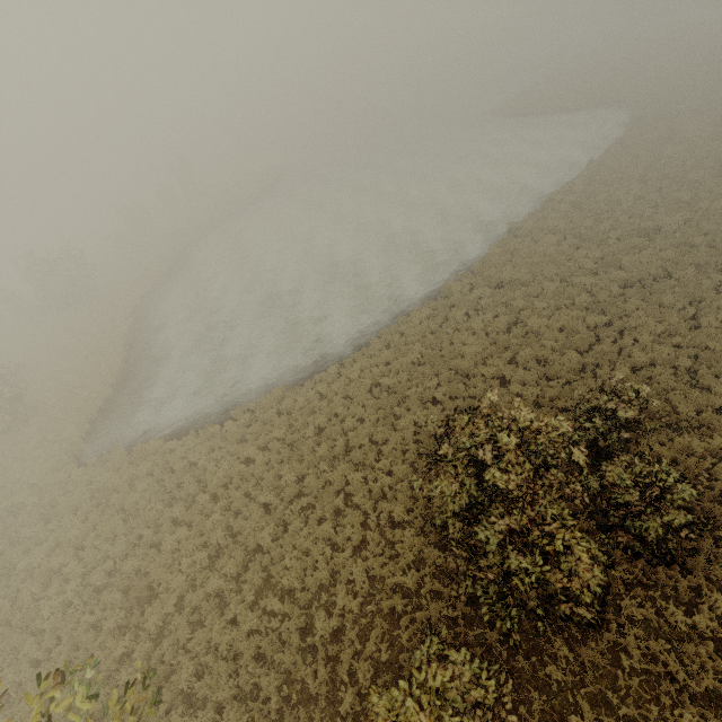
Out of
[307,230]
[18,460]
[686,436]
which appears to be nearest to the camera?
[686,436]

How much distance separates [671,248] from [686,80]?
110 feet

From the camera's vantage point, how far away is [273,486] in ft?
43.2

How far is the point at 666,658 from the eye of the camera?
25.1ft

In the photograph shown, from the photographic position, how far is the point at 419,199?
33875mm

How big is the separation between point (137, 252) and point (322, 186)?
24.5m

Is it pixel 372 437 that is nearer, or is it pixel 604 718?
pixel 604 718

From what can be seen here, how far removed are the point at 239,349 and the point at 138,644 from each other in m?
14.7

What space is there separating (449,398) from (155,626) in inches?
481

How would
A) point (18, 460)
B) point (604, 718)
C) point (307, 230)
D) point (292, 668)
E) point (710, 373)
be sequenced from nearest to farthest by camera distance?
1. point (604, 718)
2. point (292, 668)
3. point (710, 373)
4. point (18, 460)
5. point (307, 230)

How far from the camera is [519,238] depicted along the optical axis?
2162 centimetres

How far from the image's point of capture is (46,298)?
33.6 m

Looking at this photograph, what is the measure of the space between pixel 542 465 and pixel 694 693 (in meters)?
5.17

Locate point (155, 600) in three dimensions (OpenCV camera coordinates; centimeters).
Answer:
(-659, 767, 1155)

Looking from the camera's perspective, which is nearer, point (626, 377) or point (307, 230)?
point (626, 377)

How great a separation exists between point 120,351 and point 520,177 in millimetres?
34392

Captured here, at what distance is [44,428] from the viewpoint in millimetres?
20453

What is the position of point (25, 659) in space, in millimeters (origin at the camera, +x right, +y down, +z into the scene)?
(-10299, 9157, 11078)

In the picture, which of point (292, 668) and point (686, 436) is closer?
point (292, 668)
